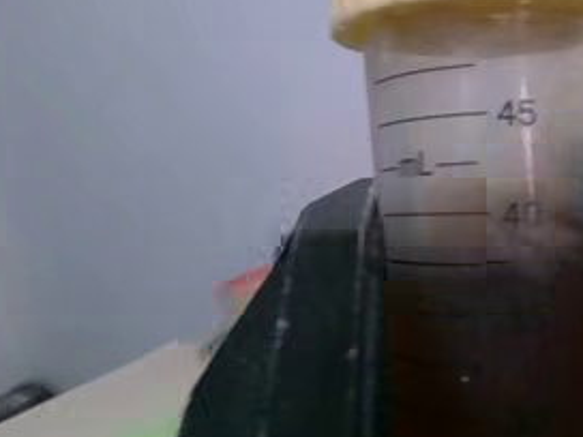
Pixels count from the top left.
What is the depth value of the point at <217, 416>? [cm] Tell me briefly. Close to 6.5 centimeters.
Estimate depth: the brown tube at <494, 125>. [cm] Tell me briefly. Roughly 7.5 centimeters.
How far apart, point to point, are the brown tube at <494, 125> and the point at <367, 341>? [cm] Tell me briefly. That's roughly 2.3 centimeters.
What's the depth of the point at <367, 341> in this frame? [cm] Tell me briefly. I'd estimate 6.7 centimeters.
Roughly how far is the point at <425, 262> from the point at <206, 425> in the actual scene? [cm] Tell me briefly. Roughly 2.7 centimeters.
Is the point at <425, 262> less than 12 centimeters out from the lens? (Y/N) Y
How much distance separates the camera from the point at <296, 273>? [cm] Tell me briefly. 7.4 centimeters from the camera.
